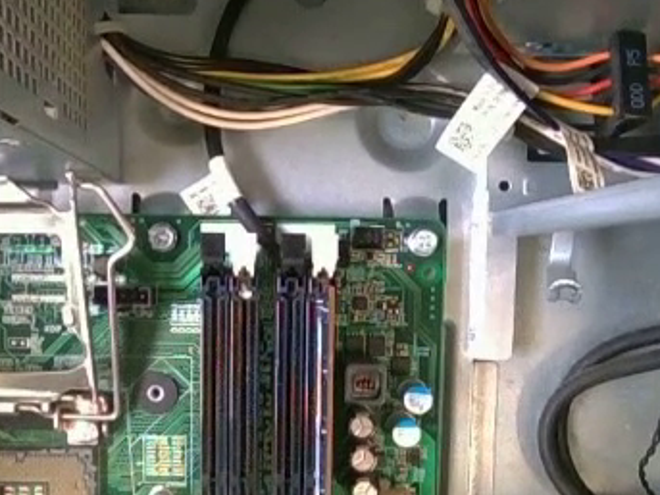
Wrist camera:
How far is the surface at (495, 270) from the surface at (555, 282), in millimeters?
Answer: That's roughly 21 mm.
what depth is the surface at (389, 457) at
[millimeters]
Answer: 214 mm, roughly.
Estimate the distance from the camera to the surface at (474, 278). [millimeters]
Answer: It's 225 mm away.
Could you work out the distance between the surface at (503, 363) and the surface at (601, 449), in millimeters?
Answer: 42 mm
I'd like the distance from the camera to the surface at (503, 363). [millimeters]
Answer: Depth: 232 mm.
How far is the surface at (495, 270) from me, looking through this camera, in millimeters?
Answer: Close to 222 mm.
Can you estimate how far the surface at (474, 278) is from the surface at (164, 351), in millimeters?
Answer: I get 91 mm.
